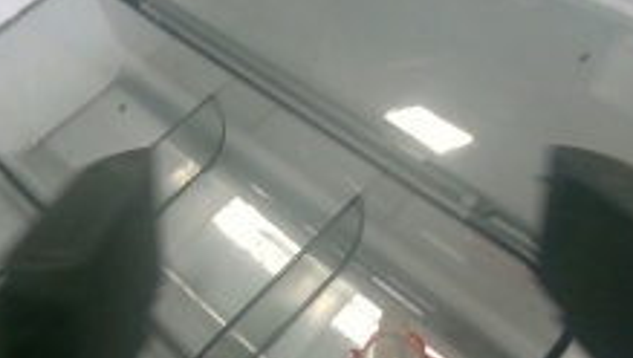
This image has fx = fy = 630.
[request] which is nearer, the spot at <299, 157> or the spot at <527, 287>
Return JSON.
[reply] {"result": "spot at <527, 287>"}
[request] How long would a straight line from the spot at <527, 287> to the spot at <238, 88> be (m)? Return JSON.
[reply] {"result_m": 0.12}
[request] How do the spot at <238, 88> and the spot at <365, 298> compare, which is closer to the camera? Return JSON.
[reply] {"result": "spot at <365, 298>"}
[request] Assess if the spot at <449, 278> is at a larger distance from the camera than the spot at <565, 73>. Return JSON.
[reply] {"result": false}
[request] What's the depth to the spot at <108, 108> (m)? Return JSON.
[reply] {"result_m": 0.23}
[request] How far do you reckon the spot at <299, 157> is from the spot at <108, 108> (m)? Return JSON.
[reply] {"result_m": 0.08}
